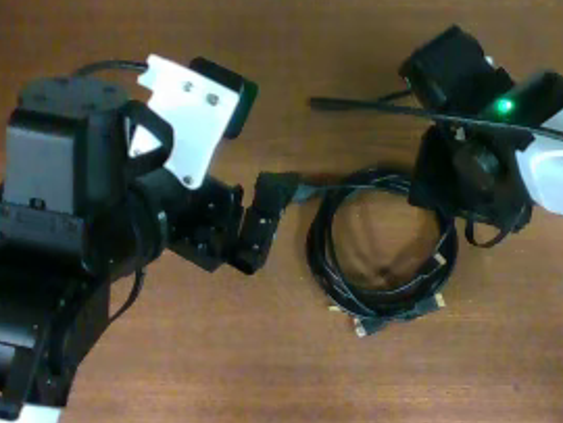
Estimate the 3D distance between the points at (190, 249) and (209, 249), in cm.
1.5
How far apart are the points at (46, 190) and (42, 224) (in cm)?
2.0
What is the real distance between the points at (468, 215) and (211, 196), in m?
0.264
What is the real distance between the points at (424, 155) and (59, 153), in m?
0.372
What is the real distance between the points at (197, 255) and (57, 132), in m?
0.170
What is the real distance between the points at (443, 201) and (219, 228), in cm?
23.8
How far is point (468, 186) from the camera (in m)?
0.742
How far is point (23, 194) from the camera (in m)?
0.489
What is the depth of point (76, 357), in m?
0.474
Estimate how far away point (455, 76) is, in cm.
68.4
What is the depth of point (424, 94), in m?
0.713
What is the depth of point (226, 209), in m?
0.595
